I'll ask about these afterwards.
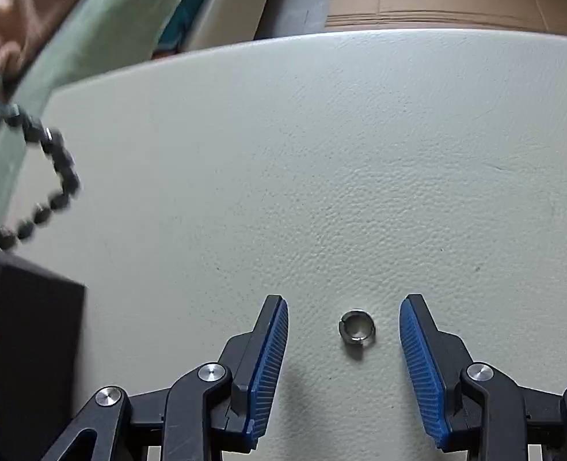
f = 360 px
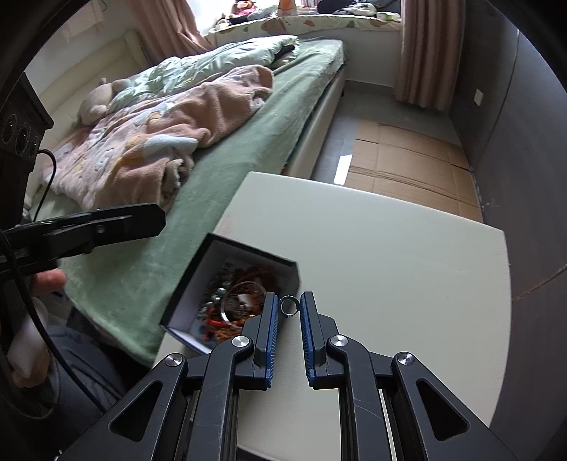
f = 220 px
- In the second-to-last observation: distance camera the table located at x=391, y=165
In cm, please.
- about 14.1 centimetres
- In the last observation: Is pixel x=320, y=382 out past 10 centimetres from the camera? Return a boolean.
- false
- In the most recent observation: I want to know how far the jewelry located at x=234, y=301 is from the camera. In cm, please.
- about 21.4 centimetres
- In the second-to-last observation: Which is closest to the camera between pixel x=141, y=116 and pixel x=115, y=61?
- pixel x=141, y=116
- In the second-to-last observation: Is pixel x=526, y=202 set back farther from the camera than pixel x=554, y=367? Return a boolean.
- true
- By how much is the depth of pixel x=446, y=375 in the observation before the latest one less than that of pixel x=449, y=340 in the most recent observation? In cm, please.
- 10.7 centimetres
